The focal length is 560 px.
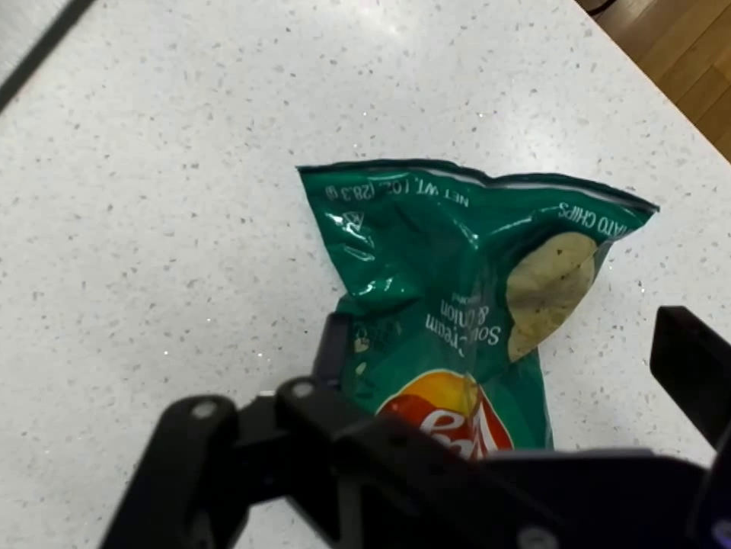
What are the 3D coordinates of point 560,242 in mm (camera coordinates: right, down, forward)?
(69, -11, 192)

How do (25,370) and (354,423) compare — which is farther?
(25,370)

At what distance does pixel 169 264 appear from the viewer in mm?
255

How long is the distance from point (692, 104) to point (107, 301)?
3.873 feet

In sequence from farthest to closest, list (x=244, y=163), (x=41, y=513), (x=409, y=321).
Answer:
(x=41, y=513) > (x=244, y=163) > (x=409, y=321)

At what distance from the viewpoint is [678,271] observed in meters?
0.255

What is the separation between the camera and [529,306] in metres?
0.206

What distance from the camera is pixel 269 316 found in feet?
0.847

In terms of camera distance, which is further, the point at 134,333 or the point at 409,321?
the point at 134,333

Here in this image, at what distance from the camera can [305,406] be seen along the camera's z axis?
0.354ft

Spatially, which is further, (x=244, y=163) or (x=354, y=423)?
(x=244, y=163)

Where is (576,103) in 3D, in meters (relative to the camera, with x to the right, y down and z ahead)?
(0.095, -0.077, 0.244)

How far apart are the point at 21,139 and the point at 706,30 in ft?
4.021

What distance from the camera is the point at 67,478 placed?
0.269 m

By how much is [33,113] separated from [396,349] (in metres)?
0.184

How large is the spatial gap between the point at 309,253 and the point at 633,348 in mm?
161

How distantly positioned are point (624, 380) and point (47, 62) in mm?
295

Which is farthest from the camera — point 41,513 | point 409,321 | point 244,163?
point 41,513

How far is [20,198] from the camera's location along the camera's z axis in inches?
9.88

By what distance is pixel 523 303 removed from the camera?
8.04 inches

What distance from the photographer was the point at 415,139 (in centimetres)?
24.6

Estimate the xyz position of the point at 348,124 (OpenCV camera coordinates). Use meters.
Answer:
(-0.007, -0.066, 0.246)

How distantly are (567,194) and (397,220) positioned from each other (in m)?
0.061
